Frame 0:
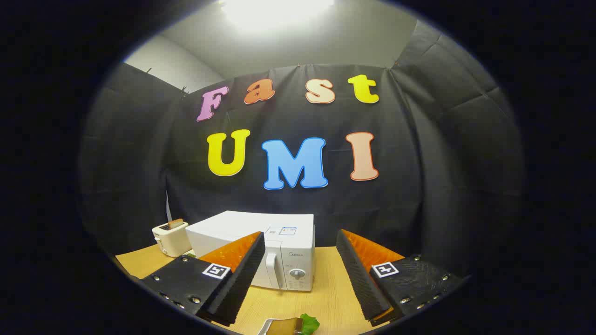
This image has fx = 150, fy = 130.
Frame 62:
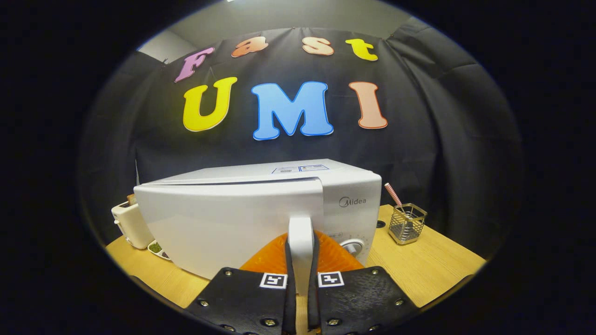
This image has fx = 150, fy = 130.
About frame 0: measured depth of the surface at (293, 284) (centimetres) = 31.1
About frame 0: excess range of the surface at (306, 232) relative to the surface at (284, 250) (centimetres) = 8.7
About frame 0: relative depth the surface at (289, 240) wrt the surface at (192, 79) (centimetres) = -84.9
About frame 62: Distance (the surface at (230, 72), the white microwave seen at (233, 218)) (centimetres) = 82.3
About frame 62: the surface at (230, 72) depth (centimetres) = 55.3
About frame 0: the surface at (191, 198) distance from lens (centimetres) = 83.4
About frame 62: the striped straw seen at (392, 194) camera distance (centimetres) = 35.3
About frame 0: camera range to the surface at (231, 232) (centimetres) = 38.6
